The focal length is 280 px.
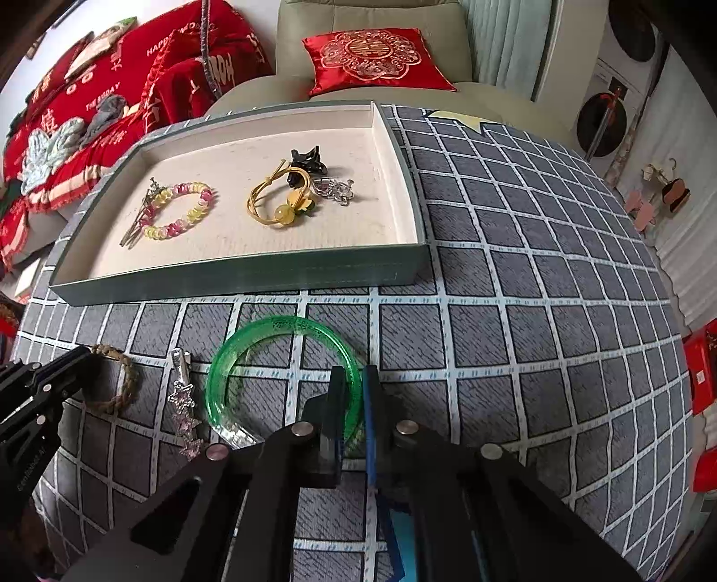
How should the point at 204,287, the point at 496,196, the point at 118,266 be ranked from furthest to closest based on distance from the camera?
the point at 496,196, the point at 118,266, the point at 204,287

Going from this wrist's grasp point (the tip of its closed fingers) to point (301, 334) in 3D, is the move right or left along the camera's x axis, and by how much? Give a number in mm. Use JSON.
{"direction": "left", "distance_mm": 27}

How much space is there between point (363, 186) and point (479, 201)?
0.097 m

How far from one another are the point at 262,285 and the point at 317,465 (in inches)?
4.12

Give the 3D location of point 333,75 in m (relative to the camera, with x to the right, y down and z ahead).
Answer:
(-0.048, -0.639, 0.565)

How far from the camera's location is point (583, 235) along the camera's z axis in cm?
18.5

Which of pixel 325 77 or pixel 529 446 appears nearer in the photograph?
pixel 529 446

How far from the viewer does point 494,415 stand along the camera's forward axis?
0.390 ft

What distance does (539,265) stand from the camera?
0.543 ft

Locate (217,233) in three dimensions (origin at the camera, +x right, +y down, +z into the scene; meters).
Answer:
(-0.094, -0.051, 0.174)

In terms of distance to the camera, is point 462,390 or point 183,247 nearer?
point 462,390

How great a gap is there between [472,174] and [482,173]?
0.043 feet

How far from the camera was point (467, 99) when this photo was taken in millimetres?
533

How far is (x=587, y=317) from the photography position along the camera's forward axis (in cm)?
14.4

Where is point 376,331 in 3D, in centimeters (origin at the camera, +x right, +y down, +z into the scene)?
(1.3, 1.3, 14.2)

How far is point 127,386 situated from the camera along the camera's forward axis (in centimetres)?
12.3

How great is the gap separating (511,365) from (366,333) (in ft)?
0.275

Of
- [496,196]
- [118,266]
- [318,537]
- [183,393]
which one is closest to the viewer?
[318,537]

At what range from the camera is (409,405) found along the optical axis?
124mm

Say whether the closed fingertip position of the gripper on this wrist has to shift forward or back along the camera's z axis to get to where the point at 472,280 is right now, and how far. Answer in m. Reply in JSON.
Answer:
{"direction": "forward", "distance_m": 0.030}

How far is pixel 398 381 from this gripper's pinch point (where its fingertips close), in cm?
2.2

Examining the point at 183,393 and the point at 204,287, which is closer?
the point at 183,393

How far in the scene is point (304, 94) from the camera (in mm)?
596

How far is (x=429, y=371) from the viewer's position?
13.2 cm

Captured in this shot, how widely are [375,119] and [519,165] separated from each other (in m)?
0.165

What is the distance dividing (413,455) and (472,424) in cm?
6.6

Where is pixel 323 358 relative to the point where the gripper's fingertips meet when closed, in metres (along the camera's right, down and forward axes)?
(-0.015, -0.010, 0.007)
